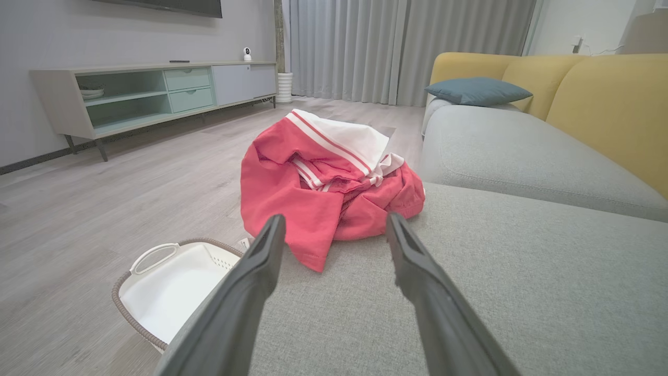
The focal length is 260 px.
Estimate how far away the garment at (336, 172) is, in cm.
33.8
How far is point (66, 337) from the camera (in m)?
0.572
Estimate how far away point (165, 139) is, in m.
1.909
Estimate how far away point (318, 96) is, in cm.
400.5
